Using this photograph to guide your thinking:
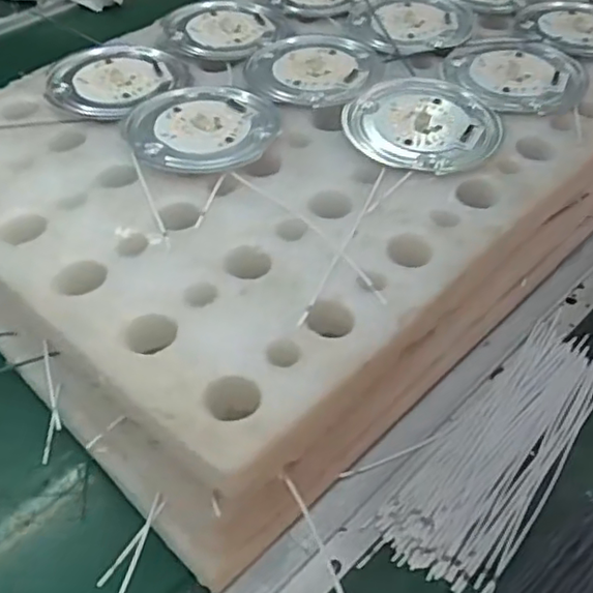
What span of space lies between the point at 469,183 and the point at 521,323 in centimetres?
14.7

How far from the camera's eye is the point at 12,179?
0.426 meters

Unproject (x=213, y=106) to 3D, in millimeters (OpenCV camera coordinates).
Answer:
(-59, -135, 463)

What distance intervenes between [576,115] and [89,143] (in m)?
0.343

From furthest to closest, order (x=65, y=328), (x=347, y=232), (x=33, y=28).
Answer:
(x=33, y=28)
(x=347, y=232)
(x=65, y=328)

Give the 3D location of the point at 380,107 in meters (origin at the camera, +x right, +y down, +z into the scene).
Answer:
(0.059, -0.133, 0.458)

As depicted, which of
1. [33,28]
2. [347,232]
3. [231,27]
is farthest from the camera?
[33,28]

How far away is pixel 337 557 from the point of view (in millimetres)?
388

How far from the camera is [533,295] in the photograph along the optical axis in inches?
20.37

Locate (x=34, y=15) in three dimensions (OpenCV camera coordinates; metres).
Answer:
(-0.357, -0.384, 0.888)

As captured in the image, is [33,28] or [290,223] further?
[33,28]

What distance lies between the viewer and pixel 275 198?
398 millimetres

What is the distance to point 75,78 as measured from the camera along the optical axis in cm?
49.0

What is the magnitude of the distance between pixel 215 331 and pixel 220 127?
0.169 m

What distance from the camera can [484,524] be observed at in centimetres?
39.7

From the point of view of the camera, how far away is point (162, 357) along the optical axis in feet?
1.059

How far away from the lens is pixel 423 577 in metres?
0.381

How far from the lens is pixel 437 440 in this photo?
43.7 cm

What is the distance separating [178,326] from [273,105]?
20.3 cm

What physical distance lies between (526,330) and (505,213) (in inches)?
5.62

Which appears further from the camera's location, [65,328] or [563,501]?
[563,501]

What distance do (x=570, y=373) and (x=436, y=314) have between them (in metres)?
0.169

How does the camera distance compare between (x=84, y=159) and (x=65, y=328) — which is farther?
(x=84, y=159)
